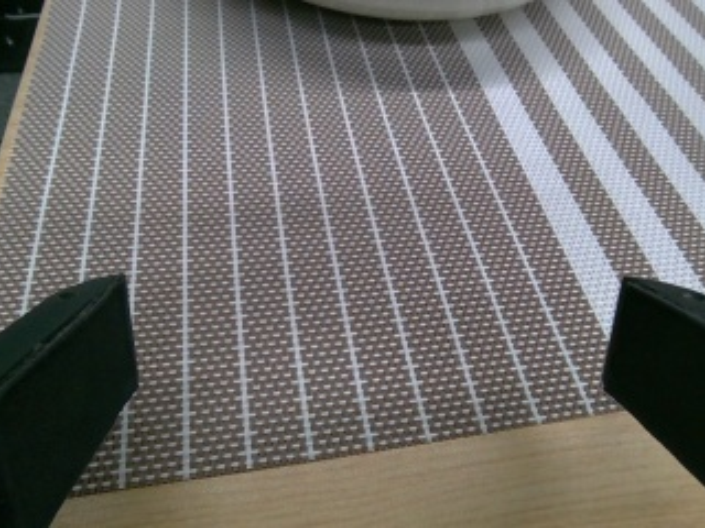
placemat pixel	column 322, row 254
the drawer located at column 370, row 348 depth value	not in the image
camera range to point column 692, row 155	16.4 cm
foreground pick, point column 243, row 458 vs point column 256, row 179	point column 243, row 458
